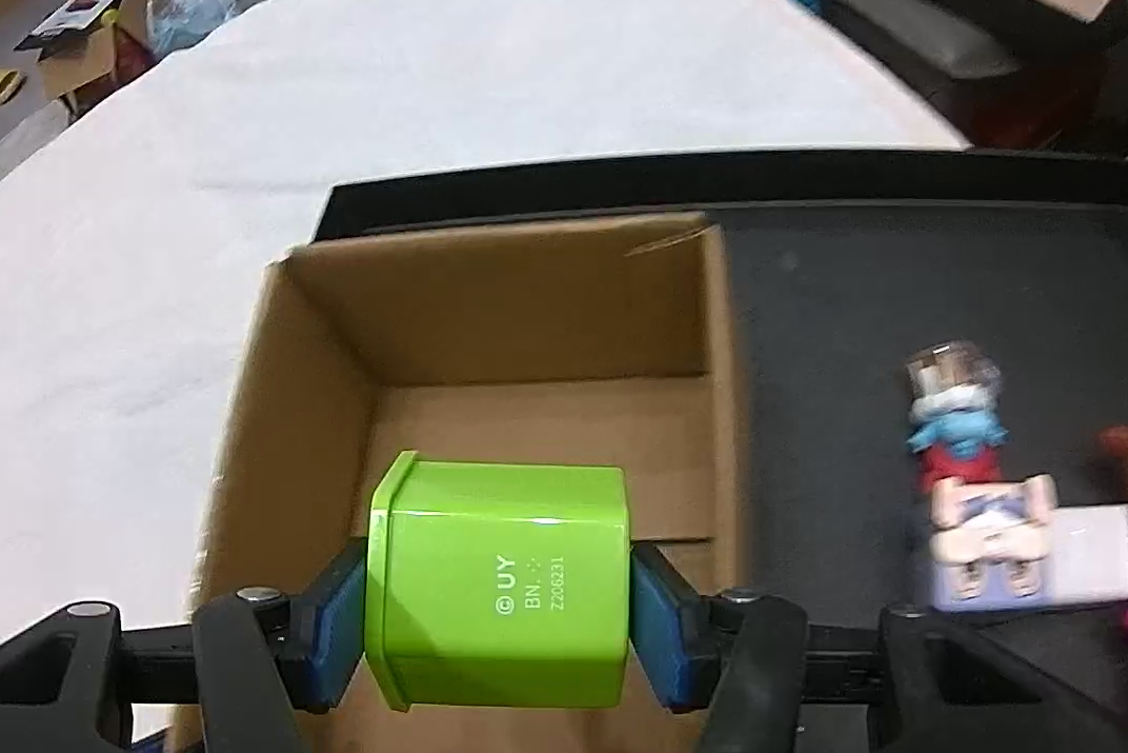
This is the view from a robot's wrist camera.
The green hexagonal cup is approximately 4 cm in width.
Straight-line distance, the green hexagonal cup at (502, 594) to the white charger at (1091, 552): 23 cm.
